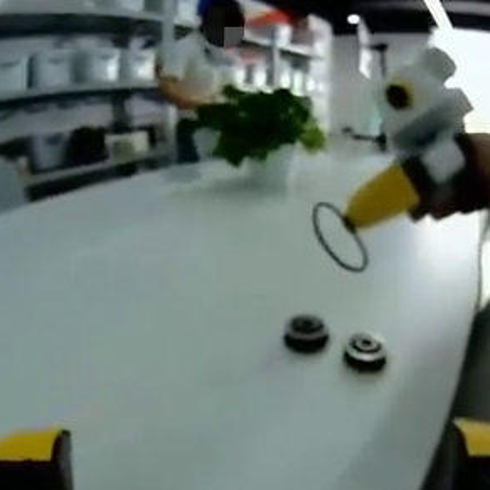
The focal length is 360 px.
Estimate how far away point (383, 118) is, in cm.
27.7
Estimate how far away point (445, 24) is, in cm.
359.0
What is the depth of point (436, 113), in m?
0.237
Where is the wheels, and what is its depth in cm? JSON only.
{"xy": [307, 335], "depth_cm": 33.3}
